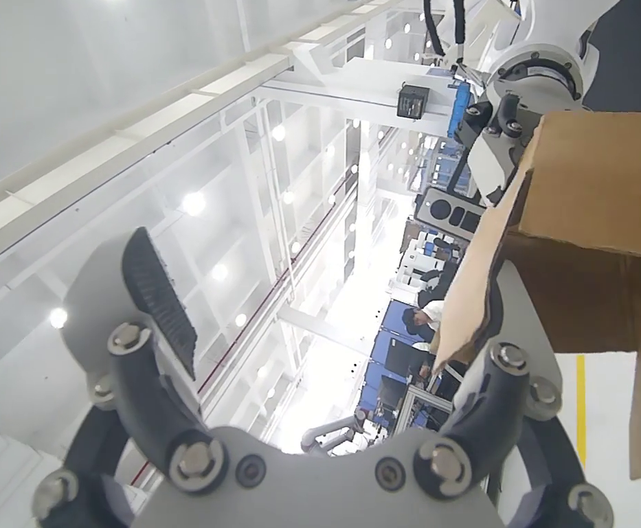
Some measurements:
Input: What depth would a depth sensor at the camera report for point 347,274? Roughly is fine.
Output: Point 347,274 sits about 9.8 metres away.
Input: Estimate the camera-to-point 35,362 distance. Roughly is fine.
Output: Looks like 5.6 metres.
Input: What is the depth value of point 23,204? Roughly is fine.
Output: Point 23,204 sits about 4.2 metres away.
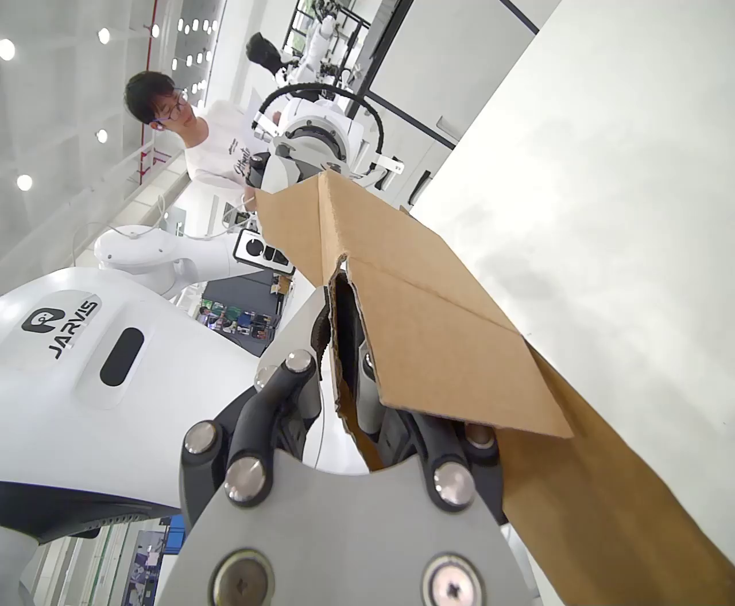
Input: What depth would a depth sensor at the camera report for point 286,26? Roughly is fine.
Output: Point 286,26 sits about 4.7 metres away.
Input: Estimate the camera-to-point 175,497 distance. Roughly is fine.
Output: Looks like 0.3 metres.
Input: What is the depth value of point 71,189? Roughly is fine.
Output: Point 71,189 sits about 3.9 metres away.
